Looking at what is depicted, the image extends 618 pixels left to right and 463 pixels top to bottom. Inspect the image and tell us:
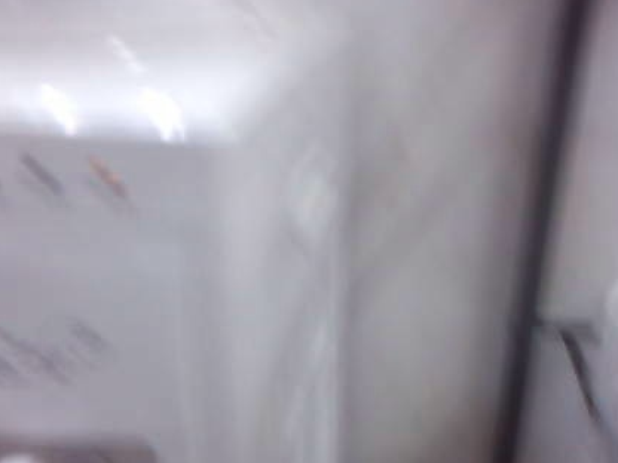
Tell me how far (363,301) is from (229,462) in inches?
12.49

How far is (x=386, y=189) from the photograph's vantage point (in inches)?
21.59

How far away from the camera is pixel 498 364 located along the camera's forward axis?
599mm

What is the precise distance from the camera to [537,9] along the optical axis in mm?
475

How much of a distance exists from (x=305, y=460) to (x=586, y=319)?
0.274 metres

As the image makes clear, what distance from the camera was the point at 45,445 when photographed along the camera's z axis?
30.9cm

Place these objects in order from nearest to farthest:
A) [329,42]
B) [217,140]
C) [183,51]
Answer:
1. [217,140]
2. [183,51]
3. [329,42]

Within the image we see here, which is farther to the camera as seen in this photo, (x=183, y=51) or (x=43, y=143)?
(x=183, y=51)

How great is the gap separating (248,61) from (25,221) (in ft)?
0.380

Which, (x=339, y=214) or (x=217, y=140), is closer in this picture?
(x=217, y=140)

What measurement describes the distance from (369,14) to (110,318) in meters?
0.322

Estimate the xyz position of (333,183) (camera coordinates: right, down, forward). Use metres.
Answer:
(0.018, -0.036, 0.507)

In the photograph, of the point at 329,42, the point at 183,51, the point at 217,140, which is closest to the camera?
the point at 217,140

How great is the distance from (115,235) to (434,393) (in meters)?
0.443

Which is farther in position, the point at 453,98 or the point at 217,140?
the point at 453,98

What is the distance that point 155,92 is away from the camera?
0.825 feet

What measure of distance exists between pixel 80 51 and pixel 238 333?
14.4 centimetres

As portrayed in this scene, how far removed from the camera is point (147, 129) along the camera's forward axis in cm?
23.6

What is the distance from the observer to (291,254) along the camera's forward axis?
0.368 meters

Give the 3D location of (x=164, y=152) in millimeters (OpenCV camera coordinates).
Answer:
(-49, -27, 238)

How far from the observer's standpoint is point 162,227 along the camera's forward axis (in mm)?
248

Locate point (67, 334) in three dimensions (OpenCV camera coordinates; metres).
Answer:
(-0.094, 0.041, 0.272)

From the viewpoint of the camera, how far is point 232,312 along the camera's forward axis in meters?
0.266
